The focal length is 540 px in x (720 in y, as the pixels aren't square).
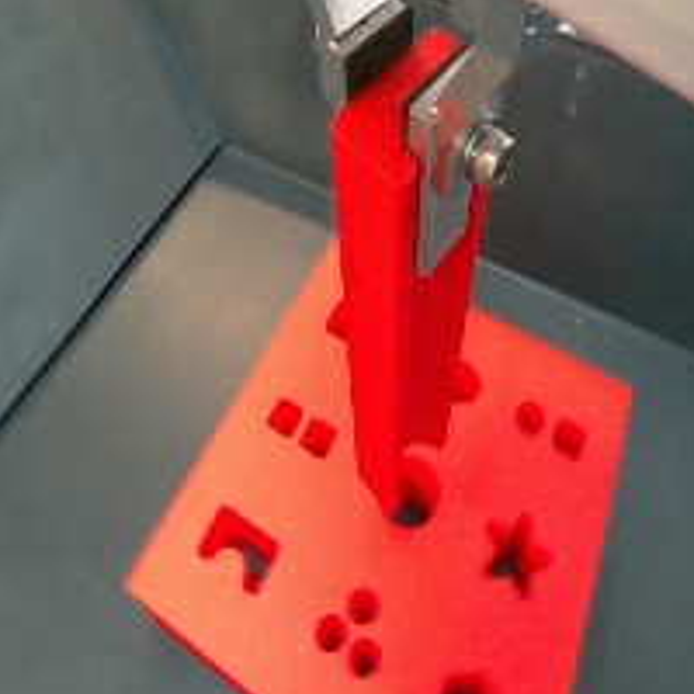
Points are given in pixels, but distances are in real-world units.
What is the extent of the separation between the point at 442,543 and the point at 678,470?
0.192 meters

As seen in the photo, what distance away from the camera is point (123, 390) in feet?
1.398

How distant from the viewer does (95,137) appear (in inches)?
18.78

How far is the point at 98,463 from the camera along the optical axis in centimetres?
39.9

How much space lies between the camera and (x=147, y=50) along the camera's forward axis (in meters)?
0.517

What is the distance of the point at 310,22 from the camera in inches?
17.75

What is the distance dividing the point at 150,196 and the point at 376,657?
1.200 ft

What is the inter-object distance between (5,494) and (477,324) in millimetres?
343

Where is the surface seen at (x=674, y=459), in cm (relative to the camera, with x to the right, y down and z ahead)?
(23.5, 6.1, 37.7)

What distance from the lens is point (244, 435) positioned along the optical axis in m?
0.346

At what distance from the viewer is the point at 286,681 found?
0.281m

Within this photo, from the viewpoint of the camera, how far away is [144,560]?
314mm

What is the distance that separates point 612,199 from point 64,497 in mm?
430

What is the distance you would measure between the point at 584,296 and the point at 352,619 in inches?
10.99

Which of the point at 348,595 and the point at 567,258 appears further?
the point at 567,258

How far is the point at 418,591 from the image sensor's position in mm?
297

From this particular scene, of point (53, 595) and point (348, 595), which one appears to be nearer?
point (348, 595)

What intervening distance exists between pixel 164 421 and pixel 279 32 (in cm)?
26.6

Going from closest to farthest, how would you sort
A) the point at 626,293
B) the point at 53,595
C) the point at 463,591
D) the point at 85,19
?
1. the point at 463,591
2. the point at 53,595
3. the point at 626,293
4. the point at 85,19

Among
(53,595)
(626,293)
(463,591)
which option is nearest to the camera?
(463,591)

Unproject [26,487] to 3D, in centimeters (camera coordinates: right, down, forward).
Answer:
(-22.6, 7.4, 39.3)

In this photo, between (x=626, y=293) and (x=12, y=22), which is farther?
(x=12, y=22)

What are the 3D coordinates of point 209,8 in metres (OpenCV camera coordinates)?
(-0.125, -0.233, 0.492)
